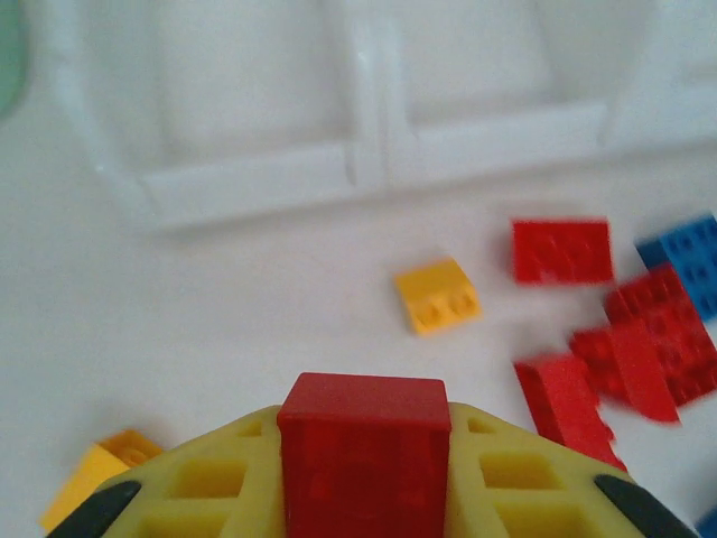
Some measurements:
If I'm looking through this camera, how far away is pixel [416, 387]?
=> I'd say 0.087m.
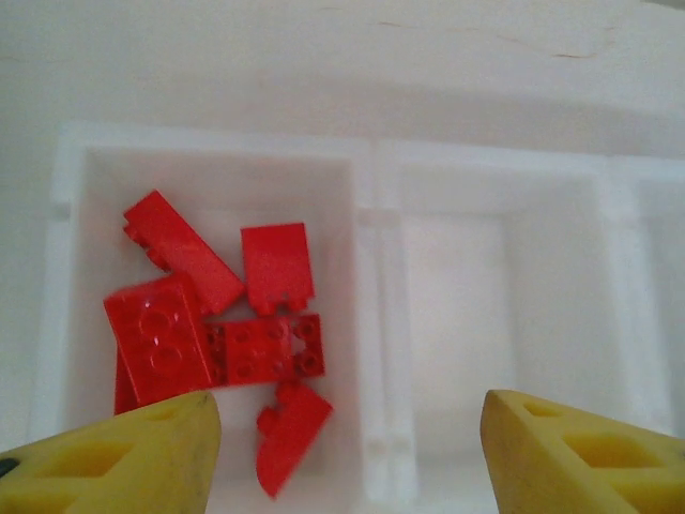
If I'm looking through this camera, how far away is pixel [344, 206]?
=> I'd say 0.182m.
